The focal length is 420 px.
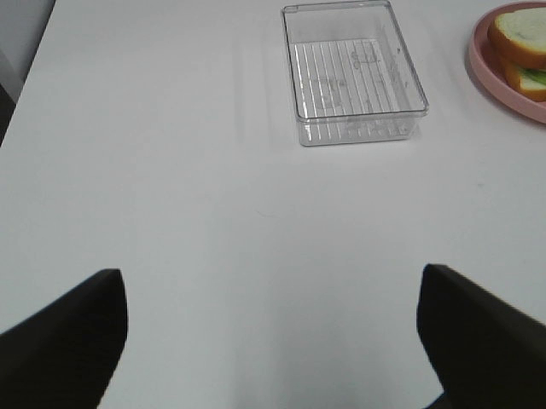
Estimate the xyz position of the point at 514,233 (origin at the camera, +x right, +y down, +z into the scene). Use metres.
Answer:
(0.226, 0.044, 0.395)

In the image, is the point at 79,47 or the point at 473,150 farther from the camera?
the point at 79,47

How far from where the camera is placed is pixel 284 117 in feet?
1.572

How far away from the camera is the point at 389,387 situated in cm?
32.0

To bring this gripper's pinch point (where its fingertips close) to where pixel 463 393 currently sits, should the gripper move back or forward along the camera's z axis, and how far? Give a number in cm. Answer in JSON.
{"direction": "back", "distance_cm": 2.2}

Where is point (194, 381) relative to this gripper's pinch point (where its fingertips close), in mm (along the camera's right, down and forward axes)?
(-59, 118, 204)

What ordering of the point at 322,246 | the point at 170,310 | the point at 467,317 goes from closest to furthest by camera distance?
the point at 467,317 < the point at 170,310 < the point at 322,246

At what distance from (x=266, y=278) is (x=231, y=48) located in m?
0.314

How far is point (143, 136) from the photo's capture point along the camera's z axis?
18.31 inches

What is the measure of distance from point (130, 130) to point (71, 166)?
7.2 cm

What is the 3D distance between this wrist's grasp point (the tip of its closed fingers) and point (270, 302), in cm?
24.8

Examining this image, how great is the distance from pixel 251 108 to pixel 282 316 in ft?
0.796

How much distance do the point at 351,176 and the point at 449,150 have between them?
0.368ft

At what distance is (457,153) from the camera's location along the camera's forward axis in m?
0.447

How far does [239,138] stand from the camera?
1.518ft

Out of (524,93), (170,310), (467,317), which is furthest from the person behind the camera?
(524,93)

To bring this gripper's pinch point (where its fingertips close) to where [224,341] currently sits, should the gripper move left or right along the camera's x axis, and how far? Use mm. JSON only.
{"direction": "left", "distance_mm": 38}

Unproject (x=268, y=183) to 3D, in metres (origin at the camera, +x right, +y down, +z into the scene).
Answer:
(-0.003, -0.002, 0.429)

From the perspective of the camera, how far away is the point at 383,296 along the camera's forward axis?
0.360 metres

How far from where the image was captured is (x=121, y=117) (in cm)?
48.2

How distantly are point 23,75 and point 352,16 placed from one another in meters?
0.426

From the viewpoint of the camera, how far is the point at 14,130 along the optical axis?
47.2cm

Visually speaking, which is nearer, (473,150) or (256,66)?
(473,150)

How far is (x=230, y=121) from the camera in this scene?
18.77 inches

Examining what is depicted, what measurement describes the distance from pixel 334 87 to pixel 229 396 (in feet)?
1.150

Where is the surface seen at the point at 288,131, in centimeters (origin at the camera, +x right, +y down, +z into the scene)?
(1.9, -6.0, 46.7)

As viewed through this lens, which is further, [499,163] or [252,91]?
[252,91]
